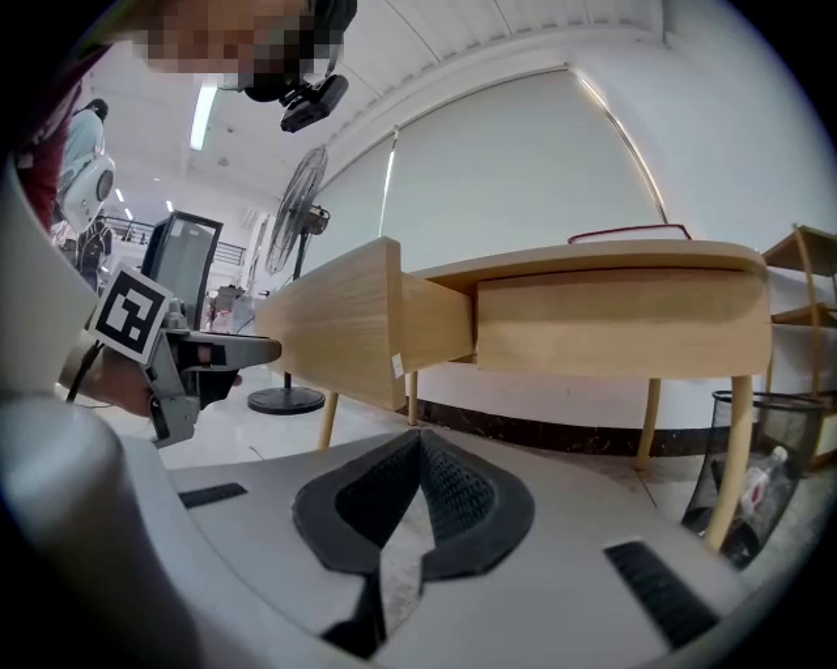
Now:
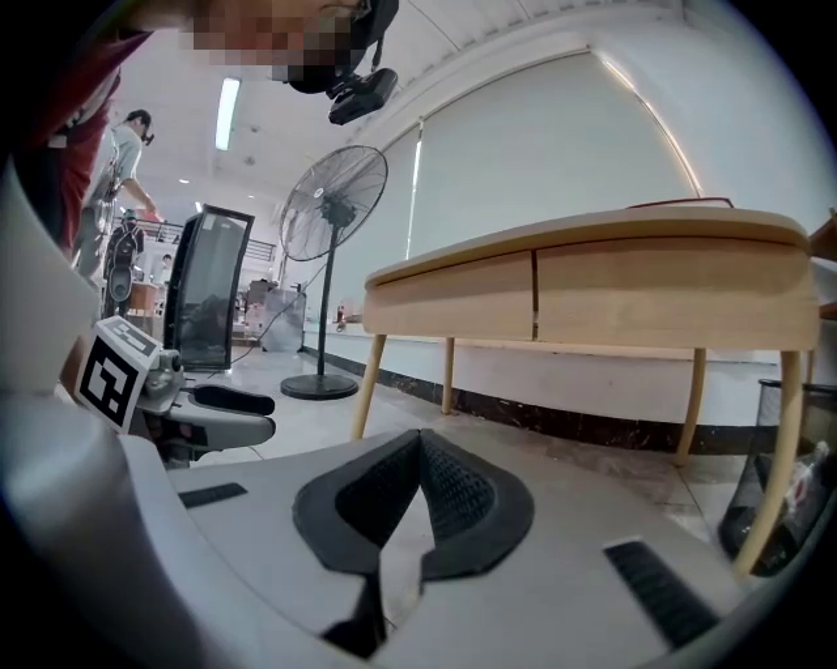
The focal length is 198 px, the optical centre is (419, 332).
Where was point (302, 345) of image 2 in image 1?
hidden
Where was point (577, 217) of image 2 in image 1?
[513, 253]
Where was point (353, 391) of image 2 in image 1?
[320, 404]
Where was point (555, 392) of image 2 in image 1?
[515, 402]
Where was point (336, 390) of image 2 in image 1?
[304, 403]
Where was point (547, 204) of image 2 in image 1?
[511, 219]
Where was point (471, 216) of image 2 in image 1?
[438, 229]
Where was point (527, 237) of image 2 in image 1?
[466, 271]
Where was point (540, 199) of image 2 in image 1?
[505, 214]
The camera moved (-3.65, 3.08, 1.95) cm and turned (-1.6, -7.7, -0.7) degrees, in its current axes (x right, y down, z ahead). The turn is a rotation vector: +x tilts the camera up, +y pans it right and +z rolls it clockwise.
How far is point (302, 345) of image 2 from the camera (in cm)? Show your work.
Match in image 1: hidden, so can't triangulate
Depth ≈ 246.5 cm
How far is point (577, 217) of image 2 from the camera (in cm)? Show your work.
Match in image 1: (513, 253)
Lens distortion: too large to triangulate
Depth ≈ 15.6 cm
